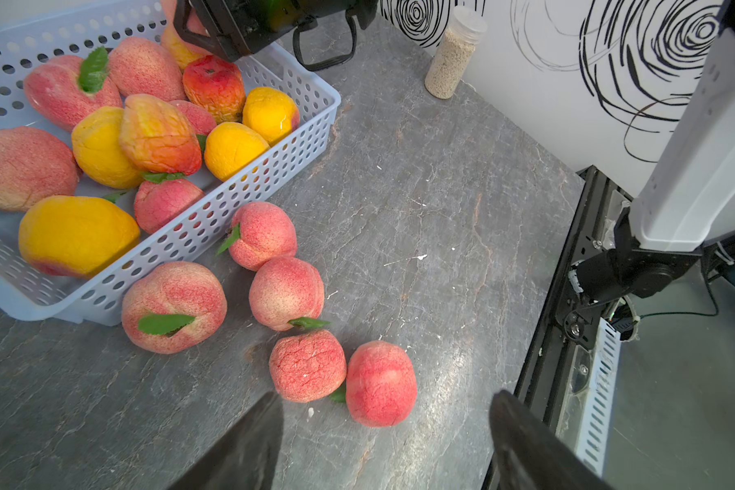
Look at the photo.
Input: how much further forward from the gripper tips to the orange-yellow peach at x=158, y=140
[1] 361 millimetres
[2] 658 millimetres
[3] 198 millimetres
Output: [3]
Input: How far should you strafe to line up with the cracked pink peach at x=308, y=366?
[1] left 70 millimetres
[2] right 70 millimetres
Output: [1]
Input: For alignment with the orange-yellow peach at x=158, y=140, how should the TCP move across and up or down in its own frame?
[1] left 204 millimetres, up 57 millimetres
[2] left 204 millimetres, down 57 millimetres
[3] right 204 millimetres, up 57 millimetres
[4] right 204 millimetres, down 57 millimetres
Output: [1]
Input: left/right distance from the fingertips to the orange peach at x=286, y=291
[1] right 89 millimetres
[2] left 89 millimetres
Output: [2]
Input: Along the direction of approach, how far does the orange peach at x=286, y=291 lie ahead of the tips?
[1] 235 millimetres
[2] 658 millimetres
[3] 394 millimetres
[4] 141 millimetres
Output: [4]
Input: Distance the end effector must still advance to draw level with the cracked pink peach at x=308, y=366?
[1] 62 millimetres
[2] 206 millimetres
[3] 112 millimetres
[4] 34 millimetres
Output: [3]
